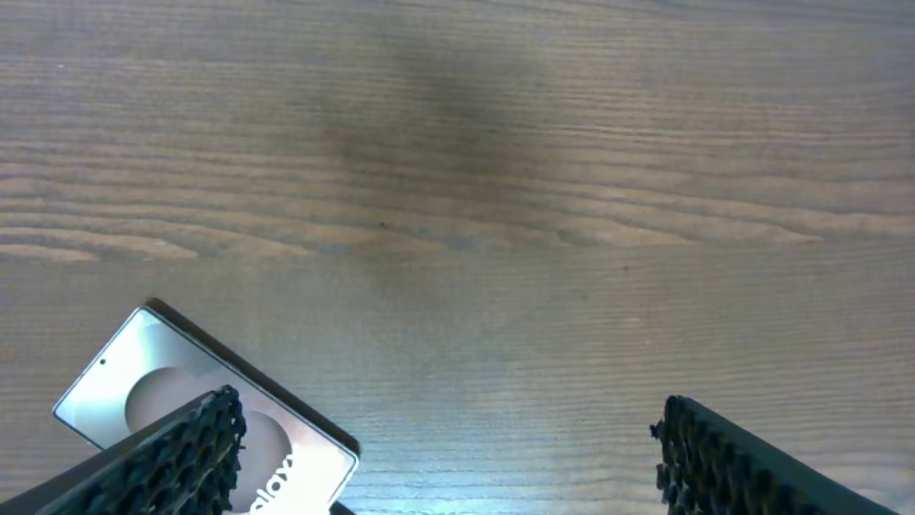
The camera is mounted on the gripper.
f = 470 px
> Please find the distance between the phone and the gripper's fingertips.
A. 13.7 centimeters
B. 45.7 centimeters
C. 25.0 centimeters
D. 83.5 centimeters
C
